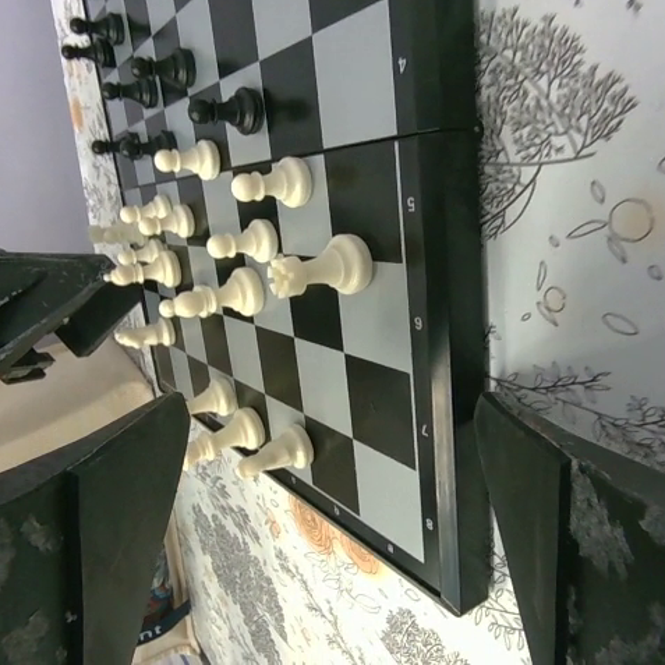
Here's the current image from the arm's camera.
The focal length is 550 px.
finger-to-board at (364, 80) gap = 3 inches
distance, fingertips to the black pawn at (240, 110) = 4 inches
forward reach from fingertips to the white pawn at (287, 183) = 3 inches
the white pawn at (287, 183) left or right of hand = left
